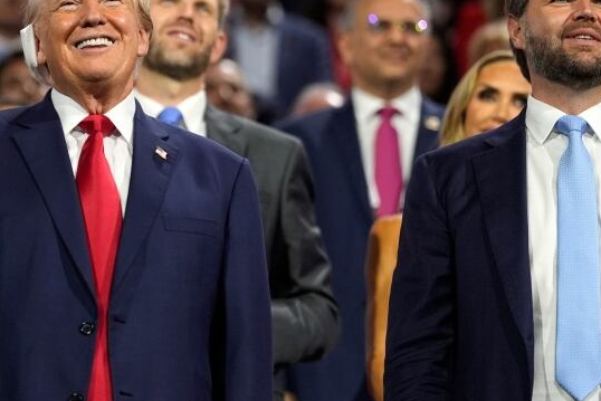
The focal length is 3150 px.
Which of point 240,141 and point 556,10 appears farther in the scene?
point 240,141

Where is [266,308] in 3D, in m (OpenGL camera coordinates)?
(-0.08, -0.25, -7.37)

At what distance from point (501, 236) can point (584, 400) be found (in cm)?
46

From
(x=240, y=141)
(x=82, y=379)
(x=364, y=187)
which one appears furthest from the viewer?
(x=364, y=187)

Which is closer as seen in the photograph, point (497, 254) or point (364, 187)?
point (497, 254)

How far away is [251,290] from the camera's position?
7297mm

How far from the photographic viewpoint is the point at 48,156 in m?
7.20

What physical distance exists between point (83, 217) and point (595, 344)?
1.21 m

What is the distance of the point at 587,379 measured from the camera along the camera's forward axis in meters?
7.16

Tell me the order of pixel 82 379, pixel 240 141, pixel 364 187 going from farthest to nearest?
pixel 364 187
pixel 240 141
pixel 82 379

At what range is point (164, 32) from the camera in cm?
1018

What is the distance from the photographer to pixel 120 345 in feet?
22.7

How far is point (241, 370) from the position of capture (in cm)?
716

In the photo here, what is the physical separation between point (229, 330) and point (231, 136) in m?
2.53

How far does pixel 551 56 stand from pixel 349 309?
3.73m

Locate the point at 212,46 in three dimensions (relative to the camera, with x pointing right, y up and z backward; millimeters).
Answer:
(-290, 509, -10411)

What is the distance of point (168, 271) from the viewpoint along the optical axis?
23.3 ft

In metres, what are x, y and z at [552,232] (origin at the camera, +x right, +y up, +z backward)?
(0.60, -0.08, -7.50)

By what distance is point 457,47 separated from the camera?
18.4 m

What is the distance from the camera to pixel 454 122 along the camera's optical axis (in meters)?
10.3

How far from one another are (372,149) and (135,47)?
469 cm

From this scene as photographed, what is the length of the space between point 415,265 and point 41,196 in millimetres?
967
